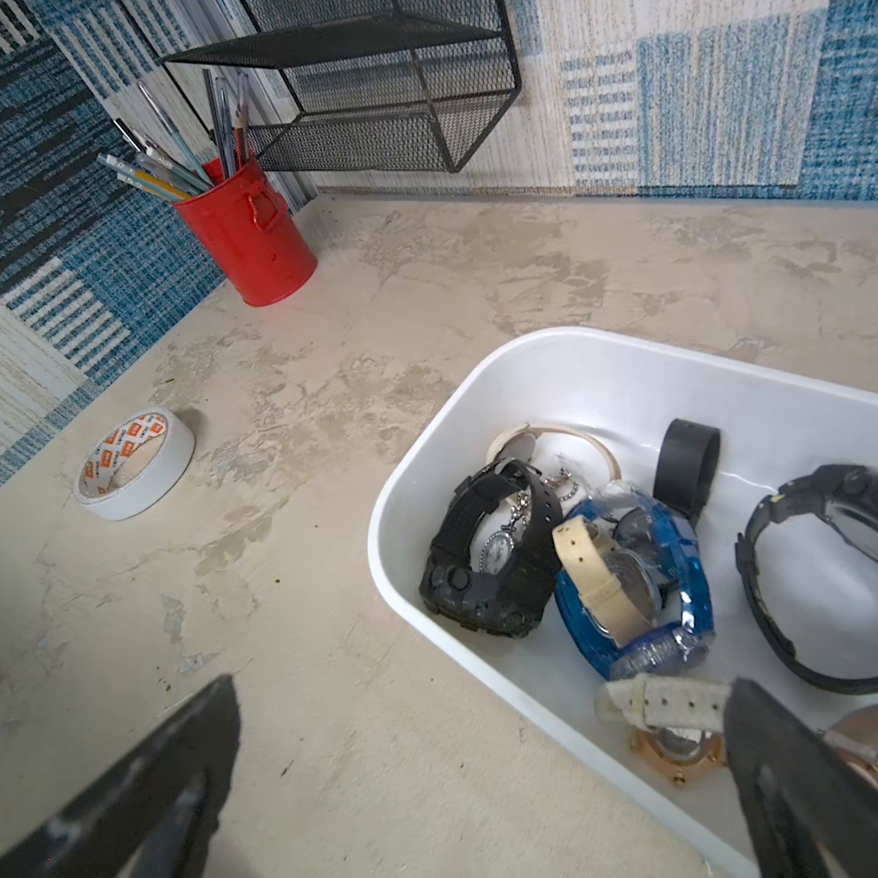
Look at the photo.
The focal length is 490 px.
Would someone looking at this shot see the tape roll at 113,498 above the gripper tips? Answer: yes
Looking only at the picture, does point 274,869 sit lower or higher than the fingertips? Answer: lower
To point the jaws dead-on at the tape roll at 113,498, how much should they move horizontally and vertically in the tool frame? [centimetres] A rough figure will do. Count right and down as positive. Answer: -29, 12
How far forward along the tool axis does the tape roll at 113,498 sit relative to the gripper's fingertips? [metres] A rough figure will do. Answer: 0.25
